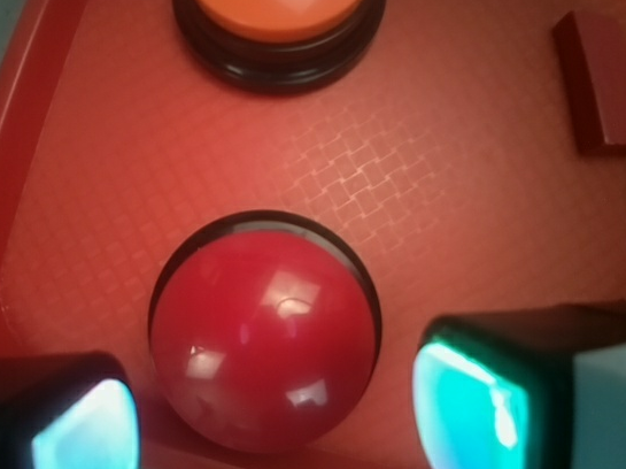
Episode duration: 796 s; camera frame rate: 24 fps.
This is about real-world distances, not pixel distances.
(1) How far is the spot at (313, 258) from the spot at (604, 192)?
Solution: 13.8 cm.
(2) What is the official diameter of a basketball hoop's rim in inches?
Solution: 18 inches
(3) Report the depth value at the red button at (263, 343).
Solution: 10.1 cm.
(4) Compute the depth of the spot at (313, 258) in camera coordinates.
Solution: 10.9 cm.
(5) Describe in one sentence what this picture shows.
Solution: A gripper with glowing bluish-green fingertips is above a red textured surface holding a red dome and an orange dome, both with black bases, and a red block at the right edge.
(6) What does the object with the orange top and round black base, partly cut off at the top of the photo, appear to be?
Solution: It appears to be a large domed push button.
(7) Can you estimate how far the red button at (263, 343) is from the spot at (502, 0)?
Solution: 17.8 cm.
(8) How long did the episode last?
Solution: 796 seconds
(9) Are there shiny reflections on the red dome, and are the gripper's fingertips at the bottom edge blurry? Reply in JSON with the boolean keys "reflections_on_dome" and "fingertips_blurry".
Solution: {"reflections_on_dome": true, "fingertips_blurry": true}
